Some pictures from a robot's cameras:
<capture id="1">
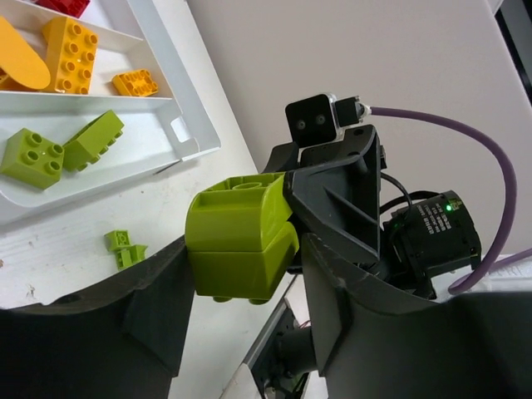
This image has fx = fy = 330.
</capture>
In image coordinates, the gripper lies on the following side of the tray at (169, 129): right.
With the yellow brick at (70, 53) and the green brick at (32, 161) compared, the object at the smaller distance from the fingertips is the green brick.
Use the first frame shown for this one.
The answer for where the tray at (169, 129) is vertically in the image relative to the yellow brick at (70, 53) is down.
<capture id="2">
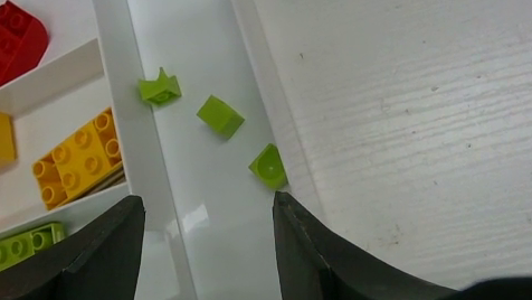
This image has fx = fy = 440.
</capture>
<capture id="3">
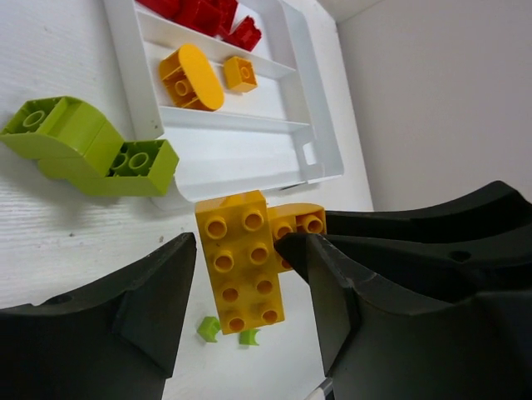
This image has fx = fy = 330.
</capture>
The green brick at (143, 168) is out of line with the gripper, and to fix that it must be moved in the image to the right.
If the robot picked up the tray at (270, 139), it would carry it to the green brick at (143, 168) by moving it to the left in the frame.
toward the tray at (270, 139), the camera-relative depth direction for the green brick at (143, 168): farther
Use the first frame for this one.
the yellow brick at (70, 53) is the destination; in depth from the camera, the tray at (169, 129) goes closer
